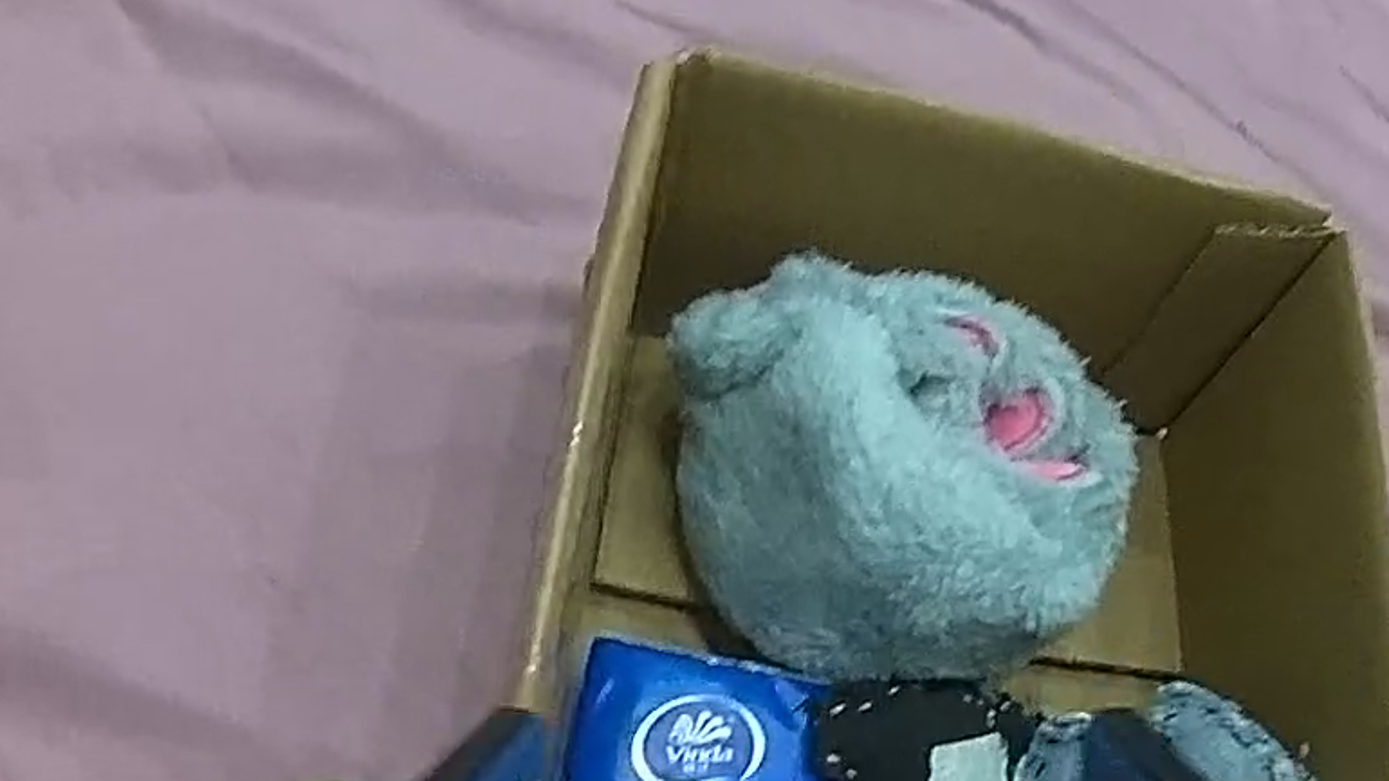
For someone behind the camera facing the same way, is the grey plush toy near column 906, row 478 on their left-hand side? Return JSON.
Answer:
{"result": "no"}
Could the gripper sweep through the whole left half of the photo and hit the grey plush toy? Return JSON.
Answer:
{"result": "no"}
